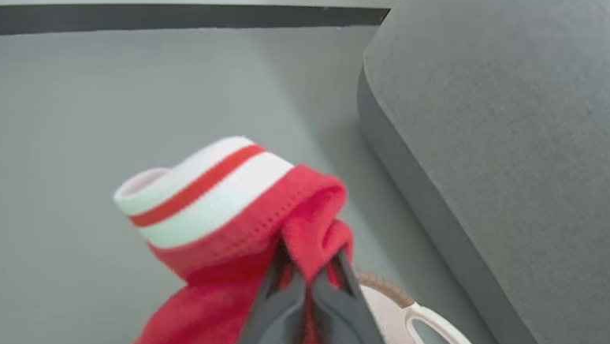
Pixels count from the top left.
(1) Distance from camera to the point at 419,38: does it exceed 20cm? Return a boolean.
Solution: True
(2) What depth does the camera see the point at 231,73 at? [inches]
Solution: 22.8in
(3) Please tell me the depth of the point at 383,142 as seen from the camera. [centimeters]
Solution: 51.3cm
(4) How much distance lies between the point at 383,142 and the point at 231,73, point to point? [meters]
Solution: 0.245m
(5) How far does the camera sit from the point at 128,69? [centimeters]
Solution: 50.5cm
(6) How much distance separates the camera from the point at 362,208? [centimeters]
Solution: 53.6cm
